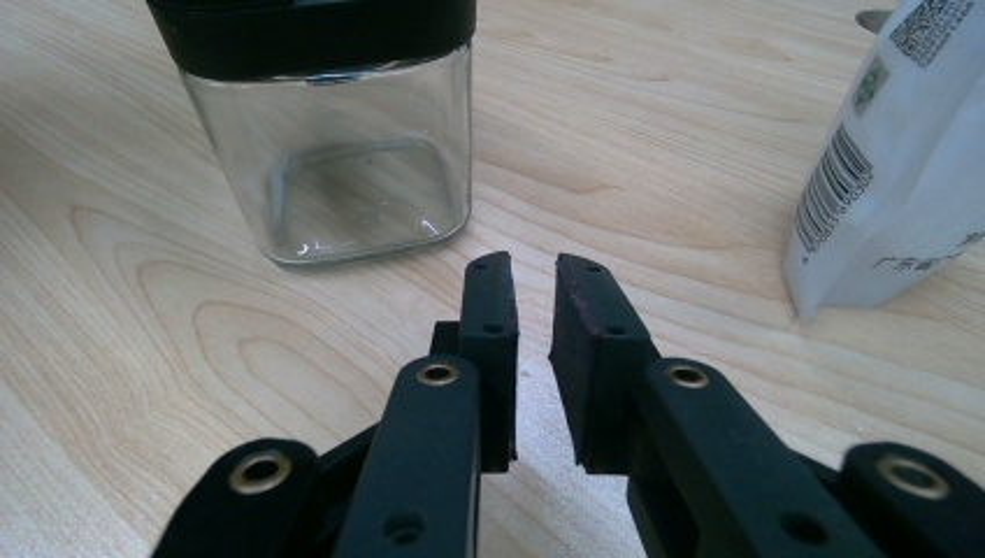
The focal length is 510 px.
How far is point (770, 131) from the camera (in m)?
0.223
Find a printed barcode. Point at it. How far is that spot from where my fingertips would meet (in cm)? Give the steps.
Where the fingertips would meet: pixel (531, 308), depth ≈ 11.2 cm
Printed barcode: pixel (839, 180), depth ≈ 14.1 cm
Ahead = object depth - fingertip depth = 14.1 - 11.2 = 2.9 cm
Right of the fingertips ≈ 8.9 cm
Down from the fingertips ≈ -3.4 cm
Distance = √(ahead² + right² + down²) = √(2.9² + 8.9² + (-3.4)²) = 10.0 cm
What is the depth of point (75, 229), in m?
0.173
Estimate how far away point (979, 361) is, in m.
0.146
